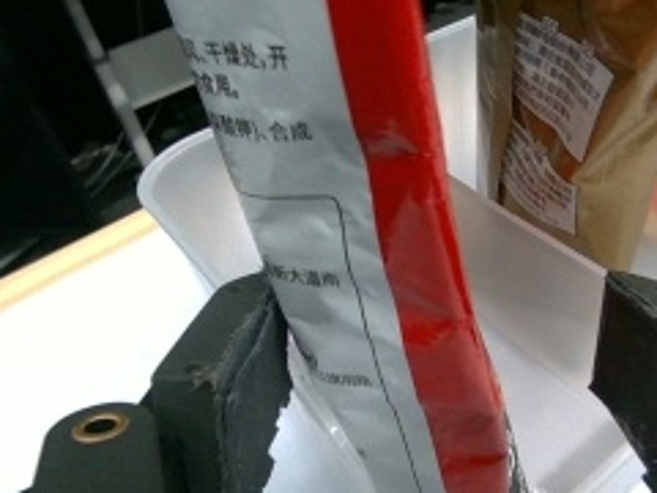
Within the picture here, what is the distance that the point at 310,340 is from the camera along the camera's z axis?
8.6cm

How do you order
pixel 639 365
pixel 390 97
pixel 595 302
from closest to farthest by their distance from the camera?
pixel 390 97 → pixel 639 365 → pixel 595 302

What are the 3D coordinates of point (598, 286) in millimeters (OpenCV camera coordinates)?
(74, 11, 155)

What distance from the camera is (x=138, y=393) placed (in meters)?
0.240

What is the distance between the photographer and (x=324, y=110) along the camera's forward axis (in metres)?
0.064

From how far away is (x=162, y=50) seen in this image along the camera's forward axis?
1540mm

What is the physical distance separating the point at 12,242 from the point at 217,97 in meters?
1.643

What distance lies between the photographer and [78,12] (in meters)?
1.352

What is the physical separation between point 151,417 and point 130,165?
1.796m

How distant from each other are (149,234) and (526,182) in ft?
0.806

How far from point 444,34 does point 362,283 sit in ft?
0.551

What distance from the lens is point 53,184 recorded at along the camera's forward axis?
1296 mm

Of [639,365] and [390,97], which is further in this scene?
[639,365]

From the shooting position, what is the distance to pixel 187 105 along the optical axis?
2.020 meters

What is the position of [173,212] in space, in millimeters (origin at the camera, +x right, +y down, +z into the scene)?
(-46, -10, 187)

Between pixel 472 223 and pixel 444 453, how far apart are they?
110 mm

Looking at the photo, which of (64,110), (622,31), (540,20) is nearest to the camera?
(622,31)

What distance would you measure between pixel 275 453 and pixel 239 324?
13.9cm

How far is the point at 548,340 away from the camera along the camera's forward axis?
0.194m

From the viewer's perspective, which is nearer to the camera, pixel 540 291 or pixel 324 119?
pixel 324 119

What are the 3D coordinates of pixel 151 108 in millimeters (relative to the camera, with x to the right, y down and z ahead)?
(-491, -387, 1758)

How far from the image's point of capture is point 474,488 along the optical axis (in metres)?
0.106

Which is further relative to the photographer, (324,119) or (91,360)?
(91,360)
